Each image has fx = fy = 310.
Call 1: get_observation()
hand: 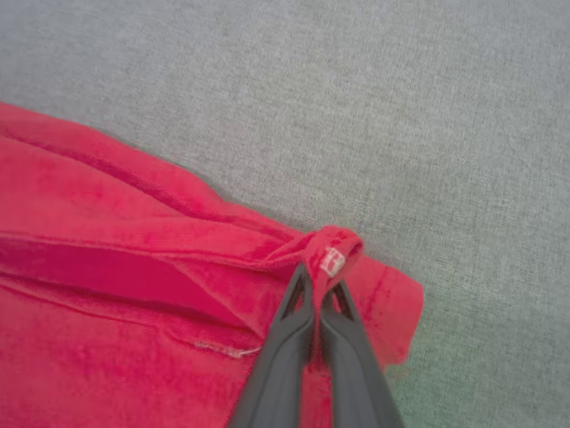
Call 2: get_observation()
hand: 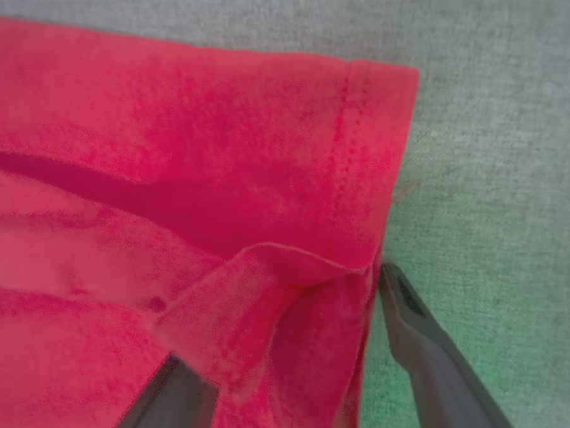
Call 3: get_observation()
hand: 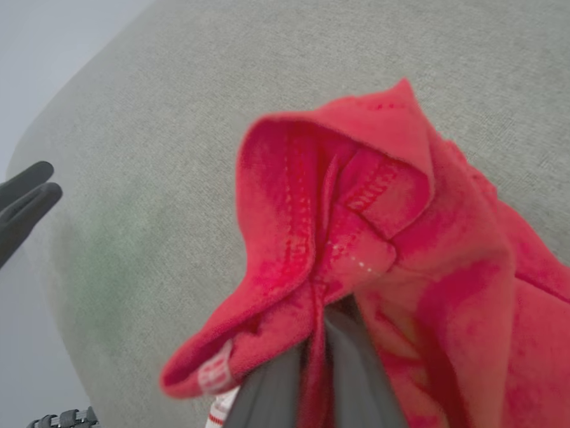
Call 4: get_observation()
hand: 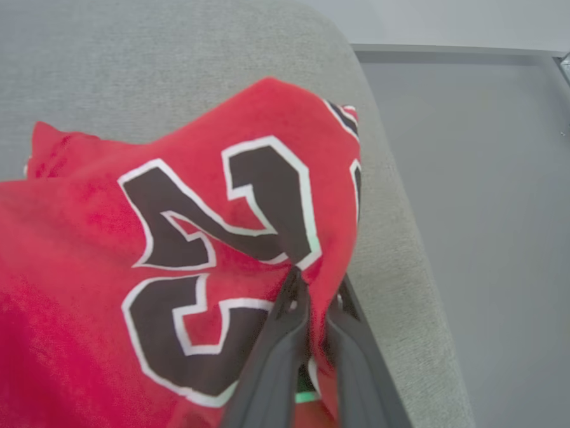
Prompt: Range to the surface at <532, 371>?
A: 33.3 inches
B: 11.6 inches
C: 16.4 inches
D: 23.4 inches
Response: C

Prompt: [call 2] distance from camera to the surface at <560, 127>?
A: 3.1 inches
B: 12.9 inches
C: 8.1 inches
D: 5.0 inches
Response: A

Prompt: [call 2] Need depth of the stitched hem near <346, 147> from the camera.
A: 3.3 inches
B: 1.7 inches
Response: A

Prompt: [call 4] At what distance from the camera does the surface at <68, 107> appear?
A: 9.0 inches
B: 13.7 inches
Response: A

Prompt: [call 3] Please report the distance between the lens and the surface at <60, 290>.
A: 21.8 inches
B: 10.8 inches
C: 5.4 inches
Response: B

